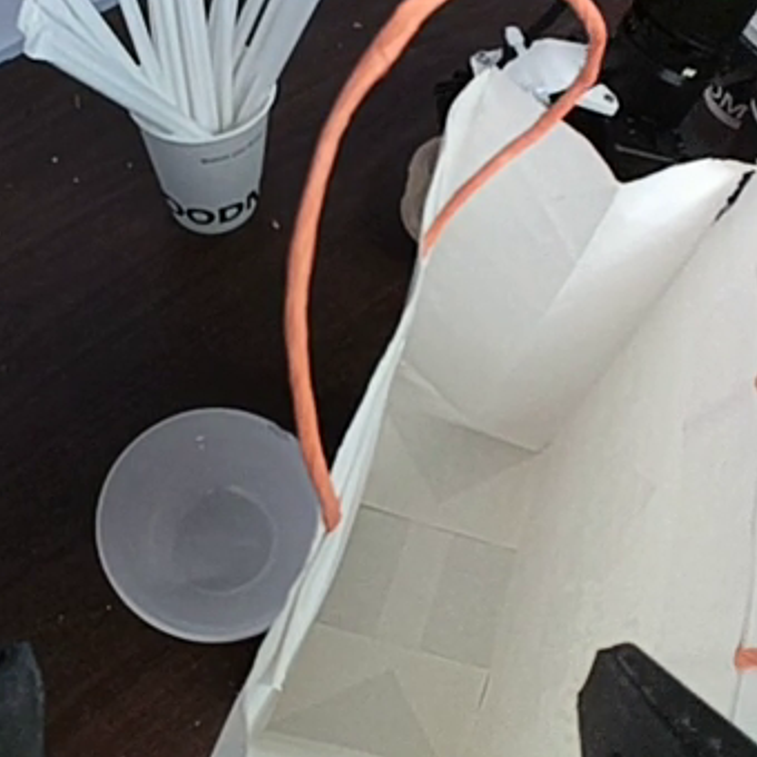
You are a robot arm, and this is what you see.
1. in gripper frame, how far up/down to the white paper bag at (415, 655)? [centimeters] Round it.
Down 24cm.
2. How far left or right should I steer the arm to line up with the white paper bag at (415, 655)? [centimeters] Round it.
Right 6cm.
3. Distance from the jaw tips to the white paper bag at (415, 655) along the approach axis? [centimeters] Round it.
Approximately 20cm.
